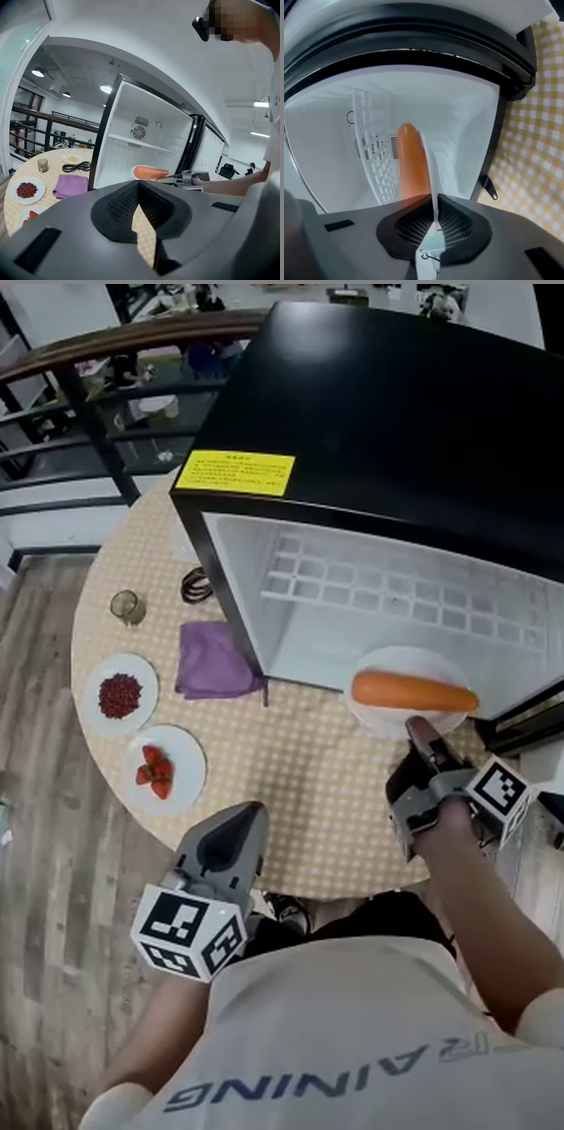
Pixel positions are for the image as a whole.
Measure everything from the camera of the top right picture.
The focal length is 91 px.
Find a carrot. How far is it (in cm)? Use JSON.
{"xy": [413, 163], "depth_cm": 10.2}
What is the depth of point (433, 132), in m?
0.30
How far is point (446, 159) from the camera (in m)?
0.32
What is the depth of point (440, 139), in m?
0.32
